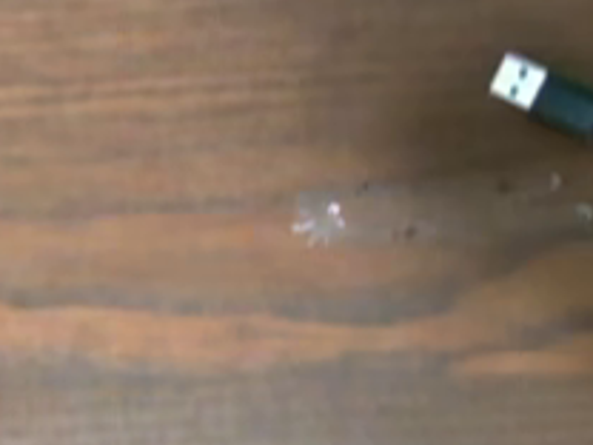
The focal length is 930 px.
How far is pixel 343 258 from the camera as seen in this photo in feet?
0.85

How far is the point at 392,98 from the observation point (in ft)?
0.88

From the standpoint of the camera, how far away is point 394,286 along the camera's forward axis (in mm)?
258

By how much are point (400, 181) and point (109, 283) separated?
88mm

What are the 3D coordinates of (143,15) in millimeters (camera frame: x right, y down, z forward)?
(-47, -64, 283)

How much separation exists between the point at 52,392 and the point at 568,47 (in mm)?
177

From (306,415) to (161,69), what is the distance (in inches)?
4.34

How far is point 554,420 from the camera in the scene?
0.25m

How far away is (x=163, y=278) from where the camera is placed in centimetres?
26.5

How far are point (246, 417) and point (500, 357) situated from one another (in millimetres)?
70

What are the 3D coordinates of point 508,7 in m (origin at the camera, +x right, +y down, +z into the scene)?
(0.063, -0.064, 0.271)

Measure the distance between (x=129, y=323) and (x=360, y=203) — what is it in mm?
74

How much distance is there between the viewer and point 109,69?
0.919 ft

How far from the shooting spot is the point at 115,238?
269 millimetres

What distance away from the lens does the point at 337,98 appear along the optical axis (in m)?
0.27

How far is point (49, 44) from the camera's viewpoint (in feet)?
0.93

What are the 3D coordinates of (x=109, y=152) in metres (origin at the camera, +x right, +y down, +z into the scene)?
(-0.056, -0.021, 0.274)

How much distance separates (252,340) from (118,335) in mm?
38
